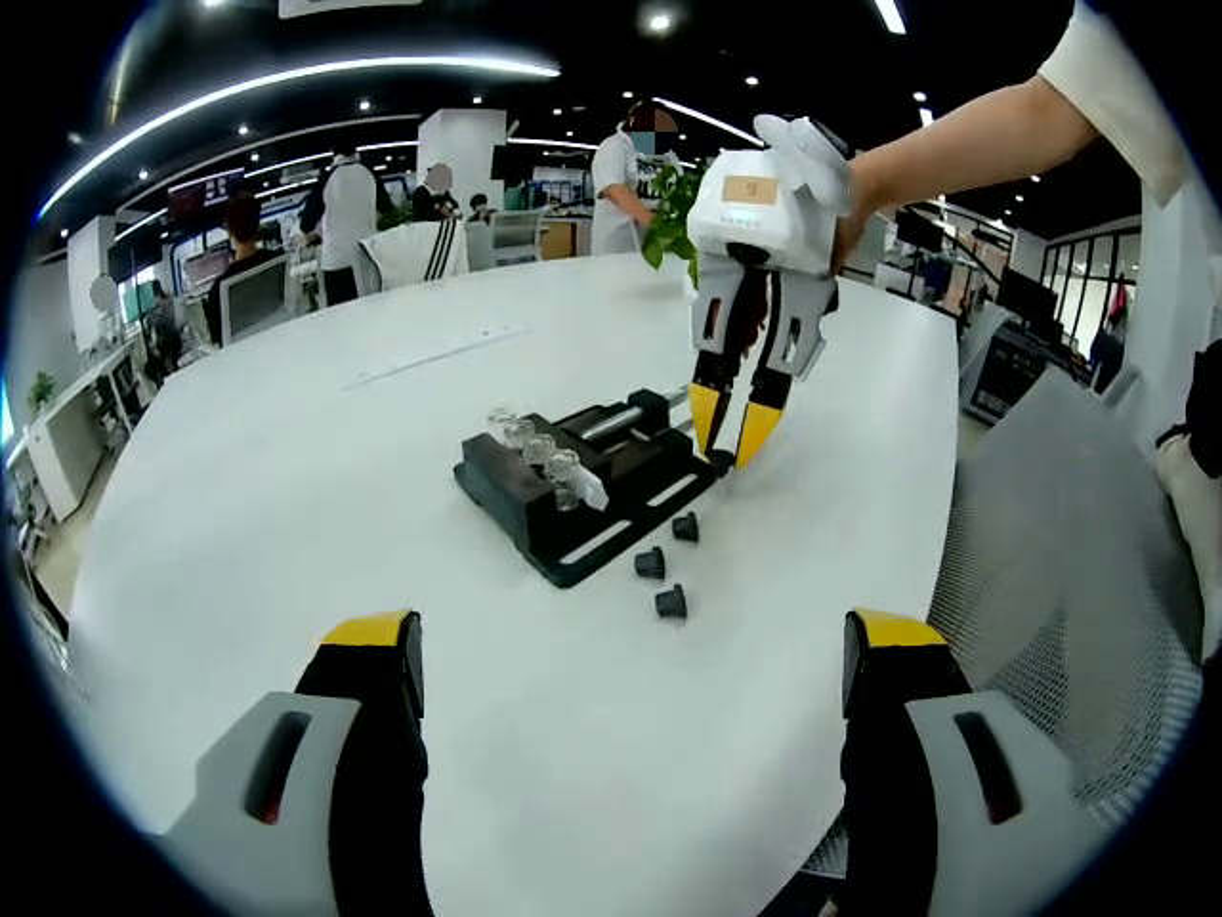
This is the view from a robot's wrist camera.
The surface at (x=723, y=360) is 10 cm above the table.
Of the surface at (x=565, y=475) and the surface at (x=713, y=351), the surface at (x=713, y=351) is higher.
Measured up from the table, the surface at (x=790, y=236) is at 18 cm.
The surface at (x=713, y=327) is 12 cm above the table.
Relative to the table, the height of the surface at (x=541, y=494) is 4 cm.
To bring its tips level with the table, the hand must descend 8 cm.
